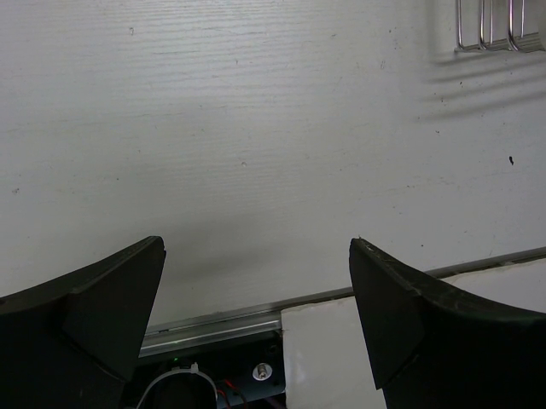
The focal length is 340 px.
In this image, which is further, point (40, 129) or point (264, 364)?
point (264, 364)

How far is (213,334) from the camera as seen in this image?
0.308 meters

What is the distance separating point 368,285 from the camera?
0.120 m

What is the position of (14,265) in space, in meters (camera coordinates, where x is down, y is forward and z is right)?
(0.045, 0.258, -0.197)

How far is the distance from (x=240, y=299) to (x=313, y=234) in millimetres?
89

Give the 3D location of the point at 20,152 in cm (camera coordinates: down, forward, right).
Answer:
(-4.0, 23.9, -17.8)

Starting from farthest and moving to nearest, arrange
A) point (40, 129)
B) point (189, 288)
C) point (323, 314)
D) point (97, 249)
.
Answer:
point (323, 314), point (189, 288), point (97, 249), point (40, 129)

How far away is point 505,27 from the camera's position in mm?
294

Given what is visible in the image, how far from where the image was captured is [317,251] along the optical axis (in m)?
0.310

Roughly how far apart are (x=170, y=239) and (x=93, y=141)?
96 mm

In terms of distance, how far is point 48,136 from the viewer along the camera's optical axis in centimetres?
24.0

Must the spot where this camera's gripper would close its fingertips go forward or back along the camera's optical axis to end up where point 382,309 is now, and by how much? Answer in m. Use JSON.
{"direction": "back", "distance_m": 0.044}

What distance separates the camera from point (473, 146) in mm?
318

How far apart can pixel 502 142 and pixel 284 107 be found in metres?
0.224

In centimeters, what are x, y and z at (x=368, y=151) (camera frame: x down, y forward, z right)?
(-5.0, 29.5, 9.0)

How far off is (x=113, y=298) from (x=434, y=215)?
0.311 metres

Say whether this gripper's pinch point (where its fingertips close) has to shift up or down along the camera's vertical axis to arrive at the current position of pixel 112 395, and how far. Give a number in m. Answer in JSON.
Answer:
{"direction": "down", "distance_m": 0.042}

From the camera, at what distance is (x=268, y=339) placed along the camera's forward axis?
12.63 inches

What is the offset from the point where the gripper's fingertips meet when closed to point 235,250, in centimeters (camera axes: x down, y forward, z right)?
(2.1, 14.3, -2.1)

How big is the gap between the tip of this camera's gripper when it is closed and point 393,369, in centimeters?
7.4

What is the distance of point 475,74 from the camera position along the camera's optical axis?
29.9cm

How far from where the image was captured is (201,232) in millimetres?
282

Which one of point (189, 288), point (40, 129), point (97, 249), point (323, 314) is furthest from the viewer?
point (323, 314)

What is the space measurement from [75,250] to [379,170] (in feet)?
0.871

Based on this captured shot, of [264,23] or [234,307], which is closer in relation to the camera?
[264,23]

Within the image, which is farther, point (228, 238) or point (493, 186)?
point (493, 186)

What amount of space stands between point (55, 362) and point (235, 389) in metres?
0.289
